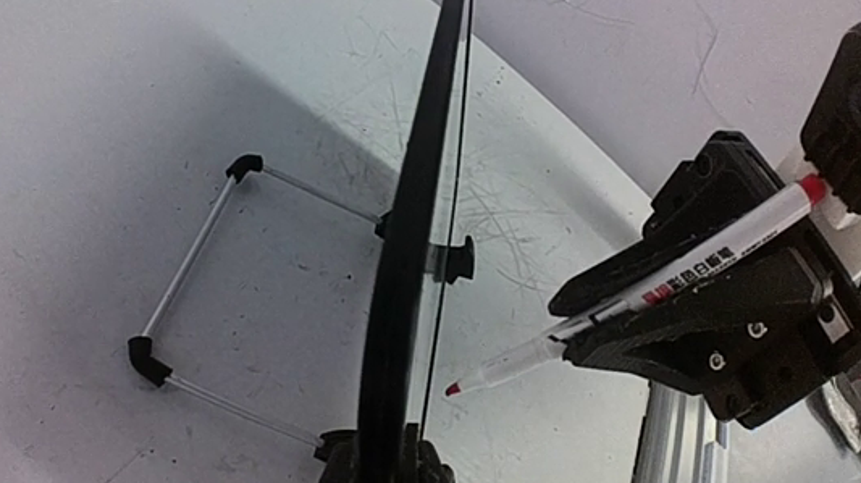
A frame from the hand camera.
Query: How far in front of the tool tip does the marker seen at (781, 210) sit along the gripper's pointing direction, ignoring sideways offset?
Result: Approx. 5.7 cm
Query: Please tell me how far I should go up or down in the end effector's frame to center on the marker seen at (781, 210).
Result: Up by 2.0 cm
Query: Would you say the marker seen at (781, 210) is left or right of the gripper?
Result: Right
